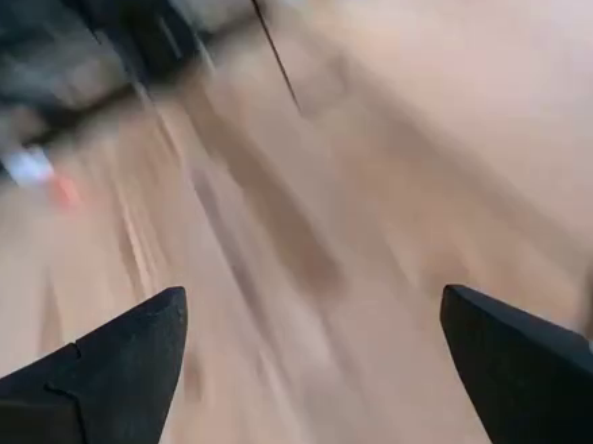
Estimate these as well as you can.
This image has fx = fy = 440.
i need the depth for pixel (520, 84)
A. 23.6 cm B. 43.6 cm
B
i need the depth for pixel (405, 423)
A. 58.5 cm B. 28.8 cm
B
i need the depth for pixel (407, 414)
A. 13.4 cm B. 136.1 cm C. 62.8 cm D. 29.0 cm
D
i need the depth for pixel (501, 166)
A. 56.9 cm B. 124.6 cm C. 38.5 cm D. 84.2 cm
C
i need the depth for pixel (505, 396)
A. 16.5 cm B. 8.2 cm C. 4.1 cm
B
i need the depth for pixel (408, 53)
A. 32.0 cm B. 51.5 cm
B
